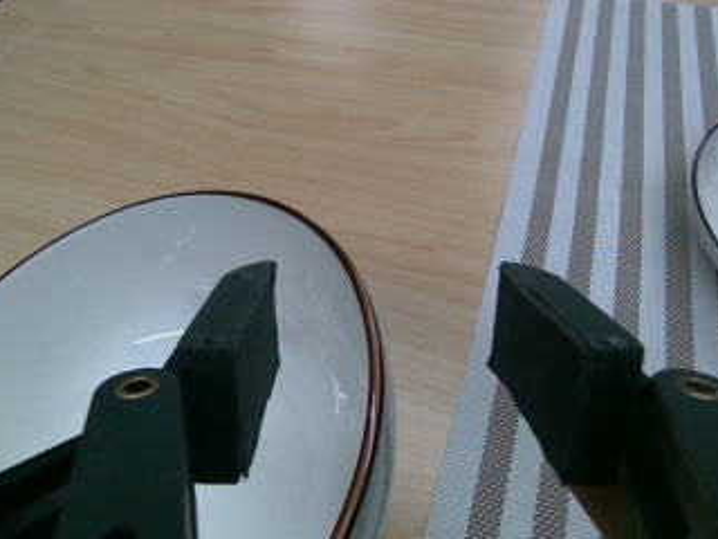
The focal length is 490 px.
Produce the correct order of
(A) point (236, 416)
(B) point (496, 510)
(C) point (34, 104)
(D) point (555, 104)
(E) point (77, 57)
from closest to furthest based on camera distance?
(A) point (236, 416), (B) point (496, 510), (D) point (555, 104), (C) point (34, 104), (E) point (77, 57)

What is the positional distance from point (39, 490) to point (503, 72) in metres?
0.36

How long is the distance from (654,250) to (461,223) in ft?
0.32

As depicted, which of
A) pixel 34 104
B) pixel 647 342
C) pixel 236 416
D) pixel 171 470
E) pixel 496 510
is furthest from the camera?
pixel 34 104

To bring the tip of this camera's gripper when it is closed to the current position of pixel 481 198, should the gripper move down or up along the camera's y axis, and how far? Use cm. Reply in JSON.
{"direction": "up", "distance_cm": 4.9}

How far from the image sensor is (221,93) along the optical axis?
35.4 cm

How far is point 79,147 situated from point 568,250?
1.045 feet

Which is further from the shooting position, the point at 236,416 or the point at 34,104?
the point at 34,104

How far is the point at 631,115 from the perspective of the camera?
0.31 meters

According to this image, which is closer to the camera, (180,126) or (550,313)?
(550,313)

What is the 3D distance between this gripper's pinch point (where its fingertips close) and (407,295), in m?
0.13

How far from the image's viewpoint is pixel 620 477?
76 millimetres

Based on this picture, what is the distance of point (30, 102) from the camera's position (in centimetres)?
36.4

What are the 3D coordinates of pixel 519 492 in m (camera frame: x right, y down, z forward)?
(0.062, 0.087, 0.189)

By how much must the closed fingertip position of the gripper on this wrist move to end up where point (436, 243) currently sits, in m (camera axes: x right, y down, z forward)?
(0.035, -0.022, 0.149)

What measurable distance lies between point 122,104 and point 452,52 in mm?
248

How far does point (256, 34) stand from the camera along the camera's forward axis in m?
0.40

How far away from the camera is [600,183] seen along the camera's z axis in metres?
0.28

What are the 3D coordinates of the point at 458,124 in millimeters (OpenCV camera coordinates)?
(65, -94, 317)

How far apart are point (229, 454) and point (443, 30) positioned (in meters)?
0.39

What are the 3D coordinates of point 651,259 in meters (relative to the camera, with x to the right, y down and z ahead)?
(0.148, -0.005, 0.249)

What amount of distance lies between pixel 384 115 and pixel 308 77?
74 millimetres

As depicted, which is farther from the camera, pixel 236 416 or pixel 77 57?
pixel 77 57

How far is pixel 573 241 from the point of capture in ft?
0.85

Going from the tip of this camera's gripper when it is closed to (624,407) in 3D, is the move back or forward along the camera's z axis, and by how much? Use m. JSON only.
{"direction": "back", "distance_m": 0.040}

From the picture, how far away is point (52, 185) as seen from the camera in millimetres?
308

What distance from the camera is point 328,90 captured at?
0.35 meters
